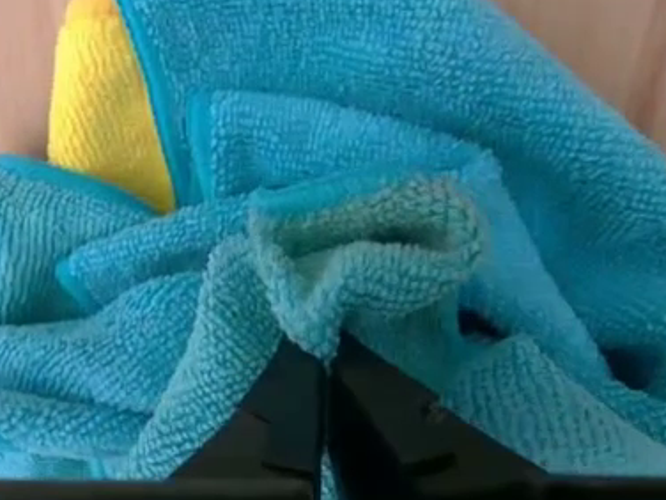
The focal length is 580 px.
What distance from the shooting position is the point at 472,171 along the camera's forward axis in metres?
0.118

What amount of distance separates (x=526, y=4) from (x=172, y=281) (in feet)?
0.318

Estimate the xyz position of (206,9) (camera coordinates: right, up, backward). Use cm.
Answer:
(-2.7, 5.1, -12.1)

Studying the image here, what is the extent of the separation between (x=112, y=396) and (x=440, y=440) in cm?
8.5

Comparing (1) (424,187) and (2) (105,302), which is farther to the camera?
(2) (105,302)

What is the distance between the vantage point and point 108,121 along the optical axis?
0.137 meters

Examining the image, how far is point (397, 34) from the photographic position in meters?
0.118

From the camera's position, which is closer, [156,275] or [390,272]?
[390,272]

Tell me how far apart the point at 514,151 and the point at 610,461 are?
6.0 centimetres

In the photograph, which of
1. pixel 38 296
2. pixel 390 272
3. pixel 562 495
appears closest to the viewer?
pixel 562 495

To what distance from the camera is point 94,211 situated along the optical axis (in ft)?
0.459

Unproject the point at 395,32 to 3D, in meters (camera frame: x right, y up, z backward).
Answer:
(0.012, 0.043, -0.118)

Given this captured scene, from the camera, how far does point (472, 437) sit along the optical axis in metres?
0.067

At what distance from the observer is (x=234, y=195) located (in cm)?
13.3

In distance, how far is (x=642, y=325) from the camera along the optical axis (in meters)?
0.125

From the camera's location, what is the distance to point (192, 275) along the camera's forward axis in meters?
0.126

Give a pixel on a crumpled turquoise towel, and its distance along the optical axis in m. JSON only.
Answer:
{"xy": [434, 261], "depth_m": 0.099}

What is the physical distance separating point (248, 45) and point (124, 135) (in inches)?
1.56
